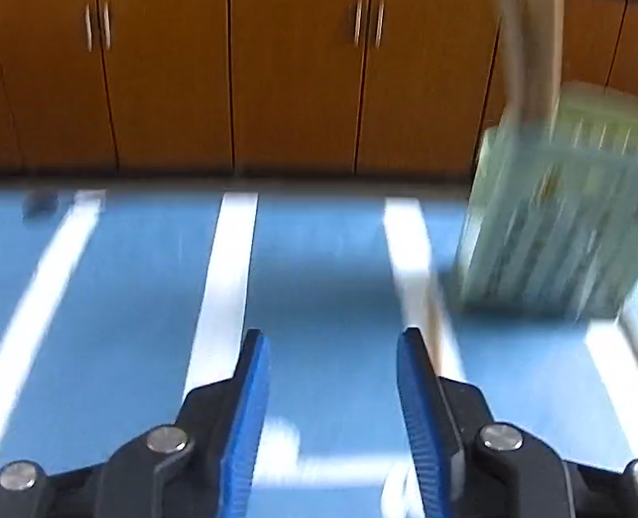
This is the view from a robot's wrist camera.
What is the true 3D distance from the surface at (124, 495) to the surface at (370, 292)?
~27.3cm
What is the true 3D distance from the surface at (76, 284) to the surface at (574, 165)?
~31.7cm
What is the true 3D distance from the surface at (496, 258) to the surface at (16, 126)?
~158.1cm
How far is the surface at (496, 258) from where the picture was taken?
~28.3cm
